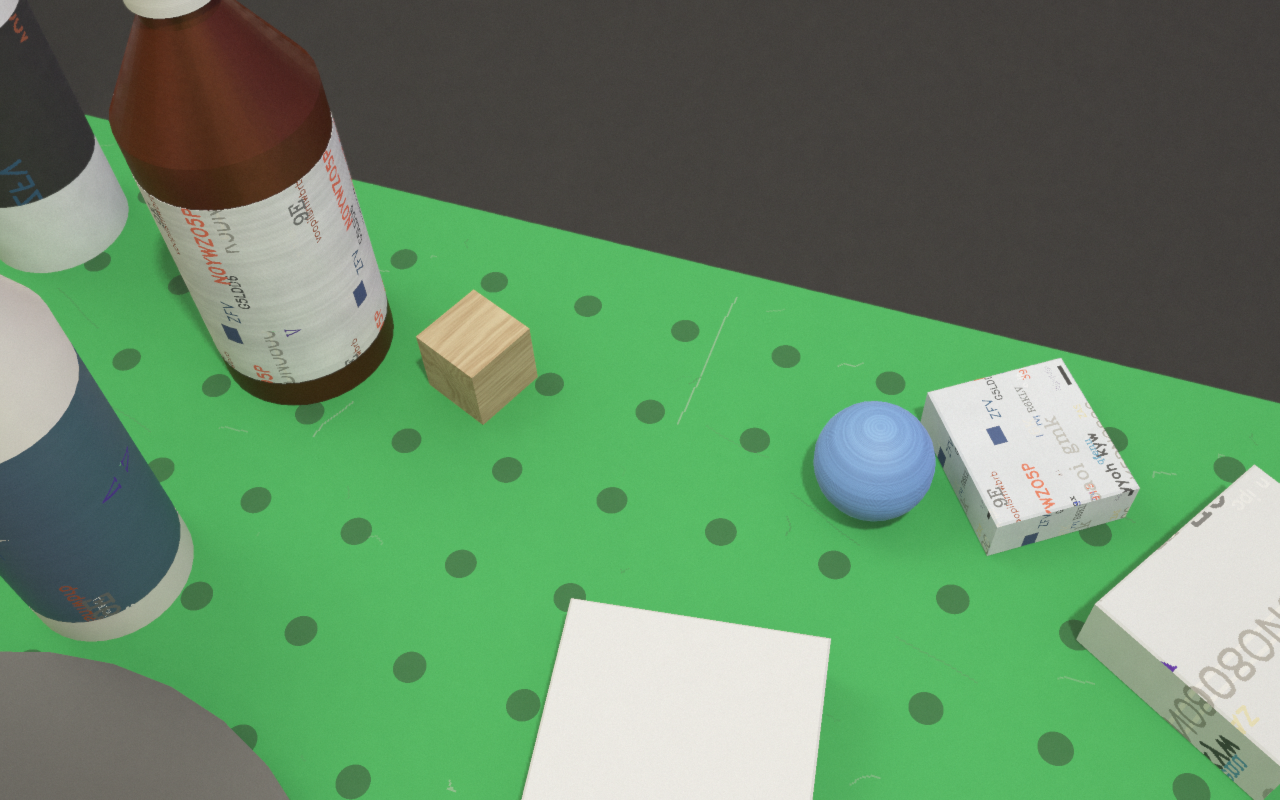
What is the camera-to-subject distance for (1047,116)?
4.929 feet

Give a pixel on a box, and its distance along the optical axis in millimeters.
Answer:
(1027, 456), 464 millimeters

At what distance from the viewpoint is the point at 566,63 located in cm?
159.0

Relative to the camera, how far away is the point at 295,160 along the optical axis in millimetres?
428

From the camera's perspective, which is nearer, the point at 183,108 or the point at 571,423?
the point at 183,108

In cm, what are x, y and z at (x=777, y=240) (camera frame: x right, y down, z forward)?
(14.8, -17.2, 140.6)

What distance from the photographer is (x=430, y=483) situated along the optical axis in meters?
0.493

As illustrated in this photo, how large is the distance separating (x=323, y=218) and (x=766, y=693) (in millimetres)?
220

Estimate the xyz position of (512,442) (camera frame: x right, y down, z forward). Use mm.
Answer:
(-49, 16, 502)

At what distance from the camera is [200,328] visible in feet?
1.778

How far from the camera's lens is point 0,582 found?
47.5 cm

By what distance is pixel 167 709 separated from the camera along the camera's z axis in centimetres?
42.6

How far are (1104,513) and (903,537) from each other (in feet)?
0.233

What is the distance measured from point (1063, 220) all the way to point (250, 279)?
1131 millimetres

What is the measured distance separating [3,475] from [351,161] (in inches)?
46.28

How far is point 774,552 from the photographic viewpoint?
470 mm

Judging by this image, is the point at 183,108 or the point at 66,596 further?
the point at 66,596
